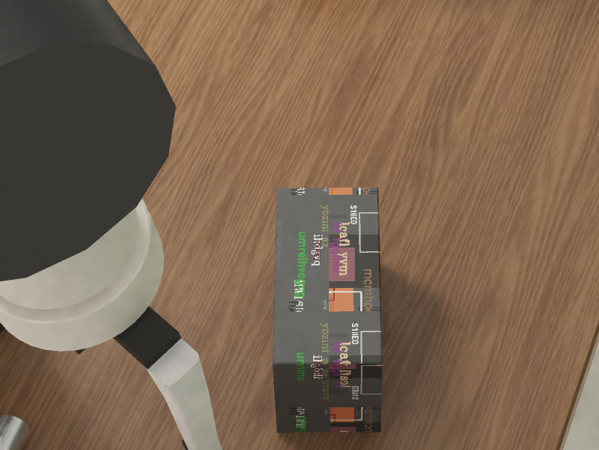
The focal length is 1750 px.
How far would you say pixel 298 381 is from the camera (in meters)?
0.980

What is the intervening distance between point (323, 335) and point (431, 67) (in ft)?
0.954

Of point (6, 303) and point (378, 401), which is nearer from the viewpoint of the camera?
point (6, 303)

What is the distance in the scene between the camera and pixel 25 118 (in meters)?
0.543

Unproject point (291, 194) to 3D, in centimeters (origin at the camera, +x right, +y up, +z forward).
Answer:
(-0.5, 1.8, 104.0)

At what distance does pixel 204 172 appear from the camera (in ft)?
3.766

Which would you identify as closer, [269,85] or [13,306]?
[13,306]

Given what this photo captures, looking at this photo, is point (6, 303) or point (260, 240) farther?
point (260, 240)

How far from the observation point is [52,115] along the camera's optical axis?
548mm

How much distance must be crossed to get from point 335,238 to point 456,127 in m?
0.185

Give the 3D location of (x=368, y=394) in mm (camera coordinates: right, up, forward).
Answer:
(39, -96, 990)

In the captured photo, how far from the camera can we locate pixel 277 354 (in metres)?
0.970

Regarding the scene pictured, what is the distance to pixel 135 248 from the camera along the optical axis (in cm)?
68.2

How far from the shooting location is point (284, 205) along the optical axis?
3.397ft

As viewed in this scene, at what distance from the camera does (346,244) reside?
101.6 cm

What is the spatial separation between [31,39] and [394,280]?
58.7 centimetres

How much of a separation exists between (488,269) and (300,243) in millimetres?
141
